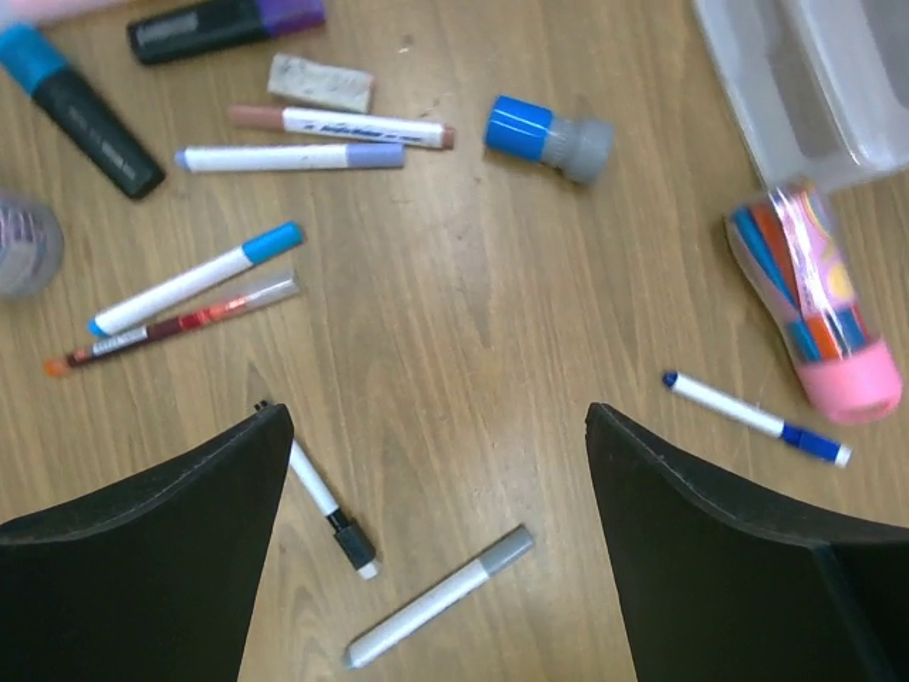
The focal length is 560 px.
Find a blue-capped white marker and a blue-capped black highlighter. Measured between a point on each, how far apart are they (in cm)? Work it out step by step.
Blue-capped white marker: at (803, 439), depth: about 30.8 cm
Blue-capped black highlighter: at (54, 85), depth: about 28.9 cm
Difference in the image plane: about 44.5 cm
Depth difference = 30.8 - 28.9 = 1.9 cm
Straight-line distance = sqrt(difference in the image plane^2 + depth difference^2) = sqrt(44.5^2 + 1.9^2) = 44.5 cm
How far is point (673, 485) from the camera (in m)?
0.089
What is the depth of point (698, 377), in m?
0.317
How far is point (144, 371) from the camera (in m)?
0.305
